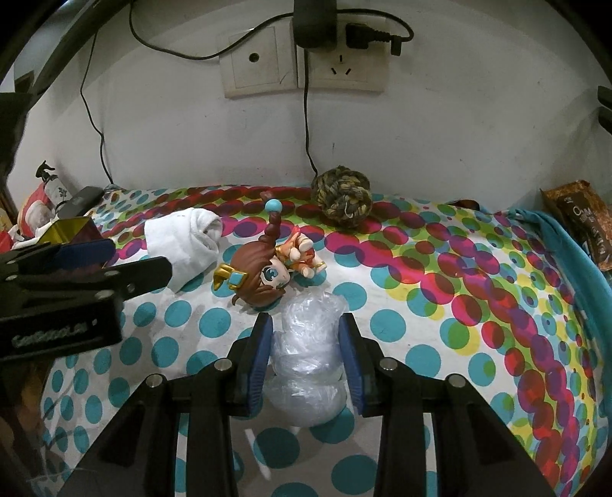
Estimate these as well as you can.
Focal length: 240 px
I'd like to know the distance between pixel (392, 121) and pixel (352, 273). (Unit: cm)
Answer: Just about 16.2 centimeters.
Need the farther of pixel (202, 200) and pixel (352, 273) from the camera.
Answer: Probably pixel (202, 200).
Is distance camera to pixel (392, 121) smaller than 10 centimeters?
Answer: No.
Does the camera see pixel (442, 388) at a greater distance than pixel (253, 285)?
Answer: No.
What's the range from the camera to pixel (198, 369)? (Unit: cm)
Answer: It's roughly 12.8 centimeters from the lens.
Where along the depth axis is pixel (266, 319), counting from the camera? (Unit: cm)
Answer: Around 10.6 centimeters.
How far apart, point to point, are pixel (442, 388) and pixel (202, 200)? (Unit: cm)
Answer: Around 30.0 centimeters.
